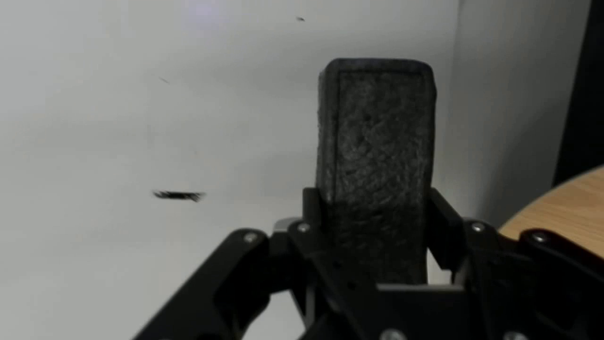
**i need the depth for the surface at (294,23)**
The camera is 230 millimetres from the surface at (294,23).

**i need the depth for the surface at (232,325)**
The camera is 96 millimetres from the surface at (232,325).

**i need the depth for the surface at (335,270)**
The camera is 94 millimetres from the surface at (335,270).

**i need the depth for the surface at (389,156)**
The camera is 144 millimetres from the surface at (389,156).

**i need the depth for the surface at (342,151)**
The camera is 144 millimetres from the surface at (342,151).

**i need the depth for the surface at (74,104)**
The camera is 185 millimetres from the surface at (74,104).

